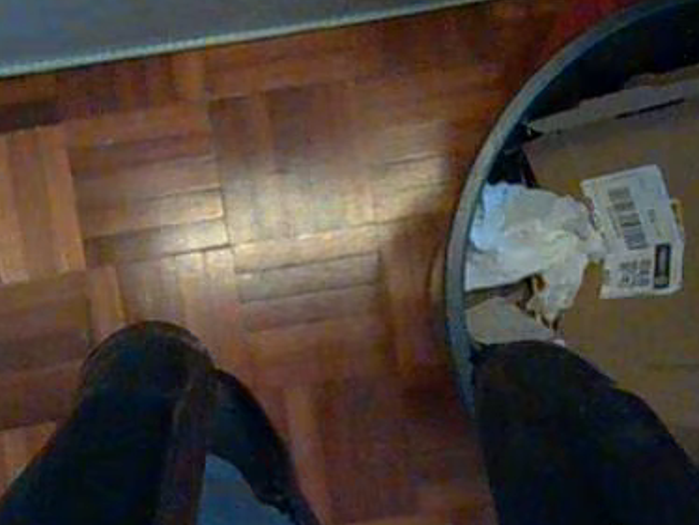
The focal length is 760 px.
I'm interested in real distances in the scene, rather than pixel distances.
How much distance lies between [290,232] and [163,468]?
22.20 inches

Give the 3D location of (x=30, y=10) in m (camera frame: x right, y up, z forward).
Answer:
(-0.224, 0.177, 0.539)

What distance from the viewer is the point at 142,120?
0.62 meters

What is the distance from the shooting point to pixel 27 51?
602mm

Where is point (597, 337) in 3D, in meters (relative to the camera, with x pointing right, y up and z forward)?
(0.179, -0.055, 0.549)

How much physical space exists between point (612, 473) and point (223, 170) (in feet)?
1.90

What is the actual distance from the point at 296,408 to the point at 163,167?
0.745ft

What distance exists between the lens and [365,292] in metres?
0.63

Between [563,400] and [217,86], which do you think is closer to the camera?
[563,400]

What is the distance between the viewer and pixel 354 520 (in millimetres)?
628

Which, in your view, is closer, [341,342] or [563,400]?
[563,400]

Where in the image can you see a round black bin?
[475,253]

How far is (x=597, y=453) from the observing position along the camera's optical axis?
71 mm

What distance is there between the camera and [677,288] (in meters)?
0.49

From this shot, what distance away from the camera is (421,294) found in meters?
0.63

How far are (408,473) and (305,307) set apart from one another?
0.541 feet

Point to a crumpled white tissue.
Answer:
[529,238]

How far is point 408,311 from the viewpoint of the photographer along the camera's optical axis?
24.77 inches
